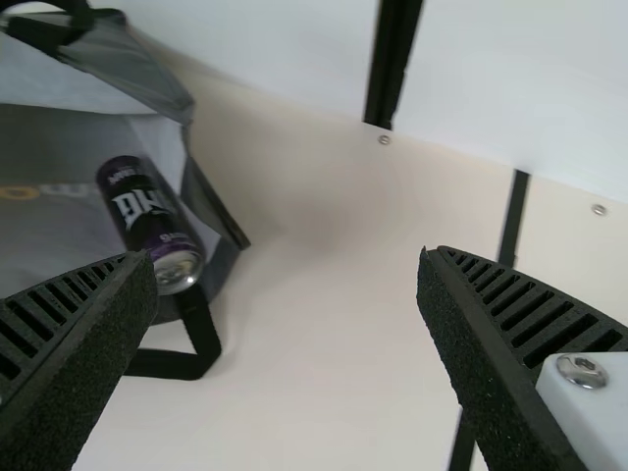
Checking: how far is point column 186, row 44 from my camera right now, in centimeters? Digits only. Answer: 50.4
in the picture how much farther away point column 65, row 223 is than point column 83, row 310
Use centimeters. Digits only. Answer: 29.2
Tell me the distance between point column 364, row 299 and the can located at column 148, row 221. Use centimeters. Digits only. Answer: 21.7
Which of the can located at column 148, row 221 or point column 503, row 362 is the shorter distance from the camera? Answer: point column 503, row 362
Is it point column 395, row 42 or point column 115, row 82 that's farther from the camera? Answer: point column 395, row 42
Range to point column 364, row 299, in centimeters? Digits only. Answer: 38.7
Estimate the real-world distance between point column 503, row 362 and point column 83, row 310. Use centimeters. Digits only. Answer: 8.7
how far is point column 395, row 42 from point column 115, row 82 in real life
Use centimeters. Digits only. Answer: 26.9
